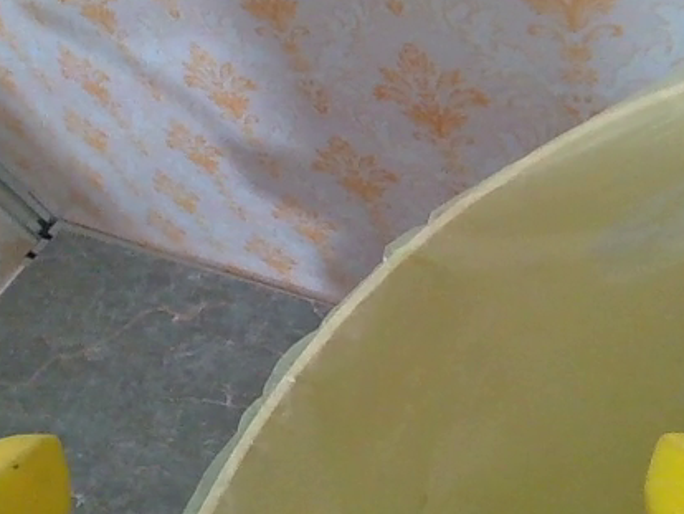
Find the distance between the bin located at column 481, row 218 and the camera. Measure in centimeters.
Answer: roughly 13.4 cm
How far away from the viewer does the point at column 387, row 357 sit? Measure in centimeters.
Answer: roughly 13.4 cm
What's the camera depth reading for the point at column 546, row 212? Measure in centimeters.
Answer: roughly 13.9 cm
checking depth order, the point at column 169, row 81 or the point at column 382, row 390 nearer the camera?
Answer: the point at column 382, row 390
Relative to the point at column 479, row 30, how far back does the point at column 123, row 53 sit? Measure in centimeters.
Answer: roughly 15.7 cm
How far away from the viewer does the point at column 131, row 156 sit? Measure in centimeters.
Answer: roughly 53.4 cm
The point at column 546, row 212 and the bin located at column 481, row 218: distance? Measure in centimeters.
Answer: roughly 1.6 cm
